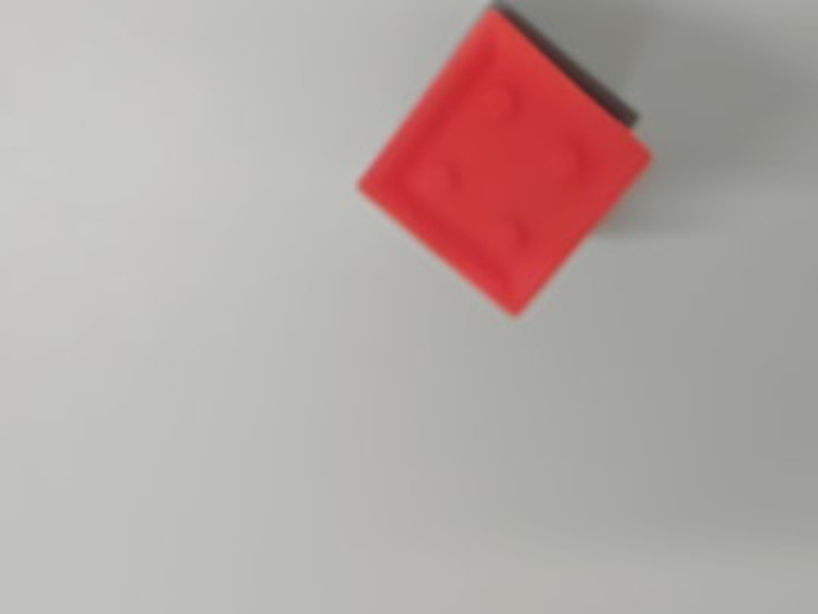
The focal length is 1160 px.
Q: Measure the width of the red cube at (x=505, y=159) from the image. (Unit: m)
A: 0.05 meters
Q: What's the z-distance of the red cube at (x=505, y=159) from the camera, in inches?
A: It's 12 inches away.
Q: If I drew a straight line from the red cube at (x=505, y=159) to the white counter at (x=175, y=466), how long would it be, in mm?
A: Roughly 195 millimeters in a straight line.
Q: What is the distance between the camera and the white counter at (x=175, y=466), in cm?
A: 43 centimeters from the camera.
